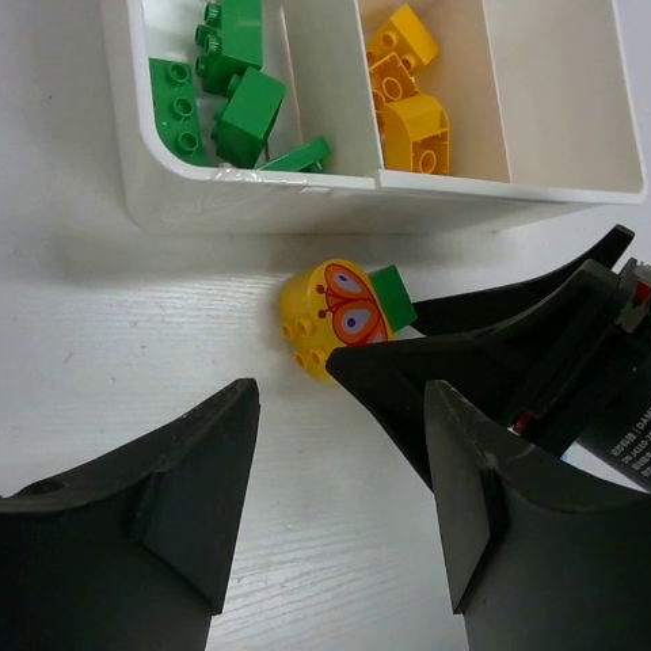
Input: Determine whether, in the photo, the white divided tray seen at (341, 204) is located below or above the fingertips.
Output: above
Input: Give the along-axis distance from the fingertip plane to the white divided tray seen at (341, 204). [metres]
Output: 0.096 meters
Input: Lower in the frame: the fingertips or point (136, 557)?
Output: point (136, 557)
